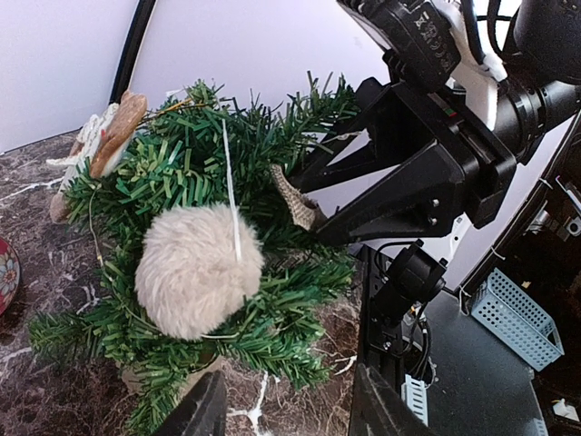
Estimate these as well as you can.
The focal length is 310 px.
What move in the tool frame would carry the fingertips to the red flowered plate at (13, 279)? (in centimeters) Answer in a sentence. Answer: The fingertips will meet the red flowered plate at (13, 279) after a gripper-frame move of 30.1 centimeters left, 7.5 centimeters down and 13.7 centimeters forward.
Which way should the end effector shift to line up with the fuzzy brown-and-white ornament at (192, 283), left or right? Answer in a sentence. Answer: Relative to the gripper, the fuzzy brown-and-white ornament at (192, 283) is on the left.
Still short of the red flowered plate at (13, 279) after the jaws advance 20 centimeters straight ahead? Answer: nope
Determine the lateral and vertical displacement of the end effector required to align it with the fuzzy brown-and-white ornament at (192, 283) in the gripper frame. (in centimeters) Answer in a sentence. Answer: The alignment correction needed for the fuzzy brown-and-white ornament at (192, 283) in the gripper's frame is 3.3 centimeters left and 2.5 centimeters up.
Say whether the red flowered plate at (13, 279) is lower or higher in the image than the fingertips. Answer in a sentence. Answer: The red flowered plate at (13, 279) is higher in the image.
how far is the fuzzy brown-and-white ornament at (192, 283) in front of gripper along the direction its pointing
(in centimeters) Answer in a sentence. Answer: The approach-axis offset between the TCP and the fuzzy brown-and-white ornament at (192, 283) is 2.2 centimeters.
